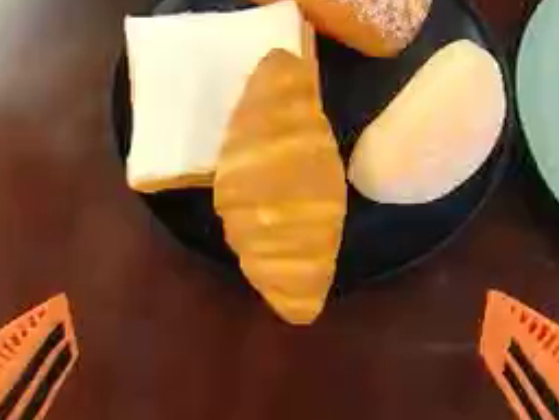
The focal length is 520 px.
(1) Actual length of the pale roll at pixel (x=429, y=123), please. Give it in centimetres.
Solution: The span of the pale roll at pixel (x=429, y=123) along its longest direction is 10.4 cm.
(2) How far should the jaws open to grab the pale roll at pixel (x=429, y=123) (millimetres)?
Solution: The physical width of the pale roll at pixel (x=429, y=123) comes out to 62 mm.
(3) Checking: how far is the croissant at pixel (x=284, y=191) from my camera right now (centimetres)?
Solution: The range from the camera to the croissant at pixel (x=284, y=191) is 25.5 cm.
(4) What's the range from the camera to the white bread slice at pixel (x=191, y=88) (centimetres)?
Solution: The white bread slice at pixel (x=191, y=88) sits 31.3 cm from the camera.
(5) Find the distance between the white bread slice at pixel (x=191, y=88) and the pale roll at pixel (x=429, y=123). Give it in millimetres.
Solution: The 3D distance between the white bread slice at pixel (x=191, y=88) and the pale roll at pixel (x=429, y=123) comes to 140 mm.
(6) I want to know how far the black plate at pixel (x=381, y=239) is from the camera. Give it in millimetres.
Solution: The range from the camera to the black plate at pixel (x=381, y=239) is 314 mm.
